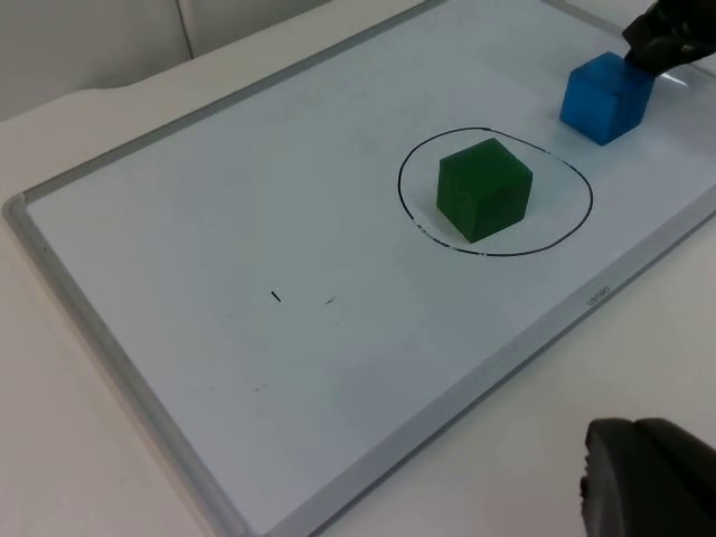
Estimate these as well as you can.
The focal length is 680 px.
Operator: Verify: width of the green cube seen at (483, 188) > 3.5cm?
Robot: yes
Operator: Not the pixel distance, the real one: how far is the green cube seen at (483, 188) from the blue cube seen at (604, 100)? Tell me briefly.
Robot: Roughly 16.9cm in a straight line.
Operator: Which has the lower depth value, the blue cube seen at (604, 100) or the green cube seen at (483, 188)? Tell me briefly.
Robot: The closer one is the green cube.
